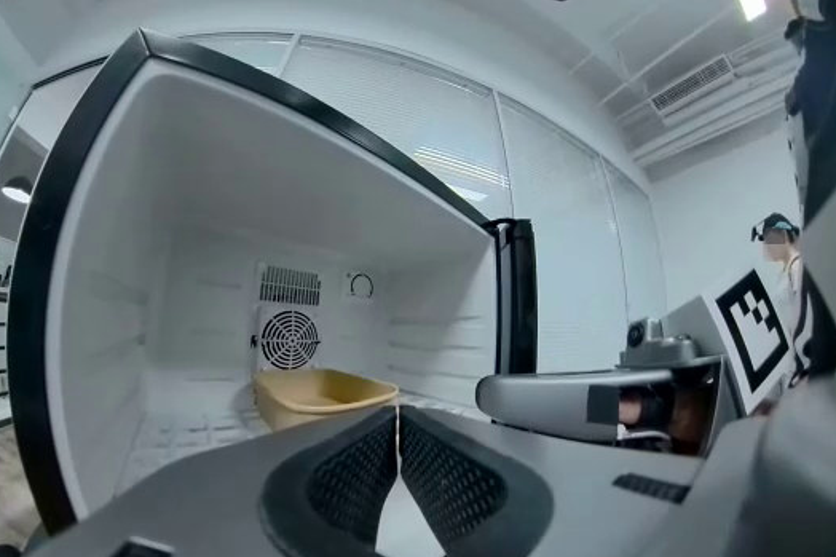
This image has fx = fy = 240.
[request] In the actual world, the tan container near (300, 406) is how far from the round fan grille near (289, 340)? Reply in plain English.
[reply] The actual distance between the tan container near (300, 406) and the round fan grille near (289, 340) is close to 15 cm.
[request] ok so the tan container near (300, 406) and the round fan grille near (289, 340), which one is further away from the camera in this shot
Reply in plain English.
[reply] As for the tan container near (300, 406) and the round fan grille near (289, 340), the farther away is the round fan grille.
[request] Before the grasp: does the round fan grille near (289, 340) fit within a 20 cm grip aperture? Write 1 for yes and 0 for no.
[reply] 1
